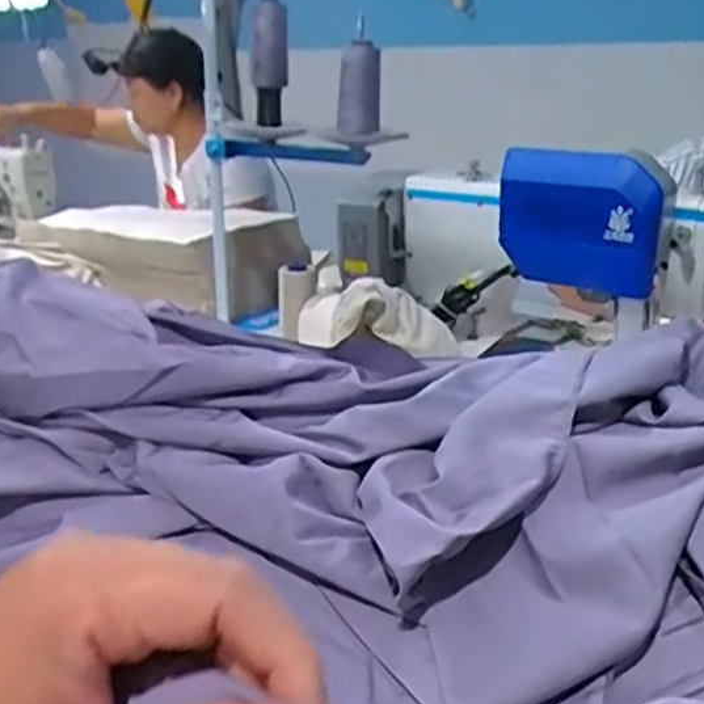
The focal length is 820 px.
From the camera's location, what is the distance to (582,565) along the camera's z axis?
45.0 centimetres

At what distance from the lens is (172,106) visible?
230.7 centimetres

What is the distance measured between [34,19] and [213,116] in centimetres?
34.0

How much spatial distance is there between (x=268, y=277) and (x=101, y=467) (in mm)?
960

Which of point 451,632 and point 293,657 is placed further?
point 451,632

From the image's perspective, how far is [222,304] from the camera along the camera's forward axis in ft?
4.147

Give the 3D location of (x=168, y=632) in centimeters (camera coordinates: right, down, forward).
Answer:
(-4.3, 6.5, 19.2)

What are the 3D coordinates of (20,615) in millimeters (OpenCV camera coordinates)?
(-76, 60, 188)

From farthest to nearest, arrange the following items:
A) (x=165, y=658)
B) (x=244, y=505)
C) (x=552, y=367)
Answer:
1. (x=552, y=367)
2. (x=244, y=505)
3. (x=165, y=658)

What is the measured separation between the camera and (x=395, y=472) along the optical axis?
49.9 cm

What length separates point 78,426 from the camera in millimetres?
552

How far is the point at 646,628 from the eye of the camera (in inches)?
16.68

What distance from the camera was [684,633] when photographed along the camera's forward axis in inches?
17.11

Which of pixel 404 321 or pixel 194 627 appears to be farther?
pixel 404 321

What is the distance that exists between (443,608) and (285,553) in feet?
0.315

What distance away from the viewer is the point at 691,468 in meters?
0.475

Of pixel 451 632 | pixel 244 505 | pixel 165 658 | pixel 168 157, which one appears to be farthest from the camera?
pixel 168 157

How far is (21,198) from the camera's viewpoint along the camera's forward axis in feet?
7.711

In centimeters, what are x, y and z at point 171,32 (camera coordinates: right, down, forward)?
(-47.1, -83.3, 213.1)

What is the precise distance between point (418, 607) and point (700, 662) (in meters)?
0.148

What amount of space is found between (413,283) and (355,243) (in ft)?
0.367

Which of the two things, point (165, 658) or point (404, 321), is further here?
point (404, 321)

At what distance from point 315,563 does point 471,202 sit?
2.888ft
